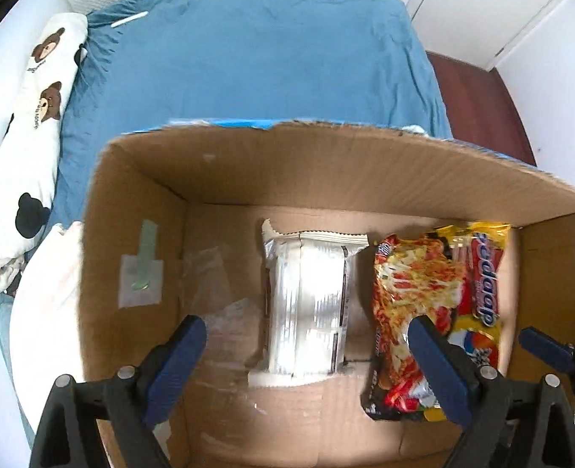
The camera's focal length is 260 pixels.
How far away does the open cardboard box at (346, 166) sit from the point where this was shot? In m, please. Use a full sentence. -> In this image, the depth of the open cardboard box at (346, 166) is roughly 0.115 metres.
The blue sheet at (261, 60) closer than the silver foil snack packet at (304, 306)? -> no
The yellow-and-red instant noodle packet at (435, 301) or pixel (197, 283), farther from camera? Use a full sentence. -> Between the yellow-and-red instant noodle packet at (435, 301) and pixel (197, 283), the one lying at greater depth is pixel (197, 283).
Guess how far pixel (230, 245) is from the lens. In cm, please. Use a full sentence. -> Seen from the camera, pixel (230, 245) lies at a depth of 19.0 centimetres.
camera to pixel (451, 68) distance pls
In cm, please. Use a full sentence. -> Pixel (451, 68) has a depth from the camera of 114.4 centimetres.
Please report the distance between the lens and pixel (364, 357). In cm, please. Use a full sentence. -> Pixel (364, 357) sits 17.3 centimetres from the camera.
